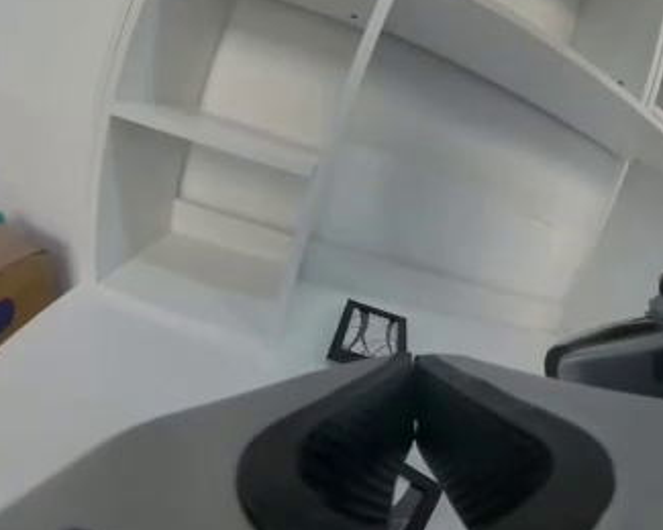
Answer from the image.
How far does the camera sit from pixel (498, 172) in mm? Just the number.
562

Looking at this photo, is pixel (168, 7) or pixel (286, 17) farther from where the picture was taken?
pixel (286, 17)

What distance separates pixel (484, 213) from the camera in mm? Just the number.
601

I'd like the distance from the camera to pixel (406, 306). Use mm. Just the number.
670

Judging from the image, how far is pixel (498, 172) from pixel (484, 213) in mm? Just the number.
96

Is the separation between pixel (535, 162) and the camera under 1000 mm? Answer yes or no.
Yes

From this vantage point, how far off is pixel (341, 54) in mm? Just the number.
477

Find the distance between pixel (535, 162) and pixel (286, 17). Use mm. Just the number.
592

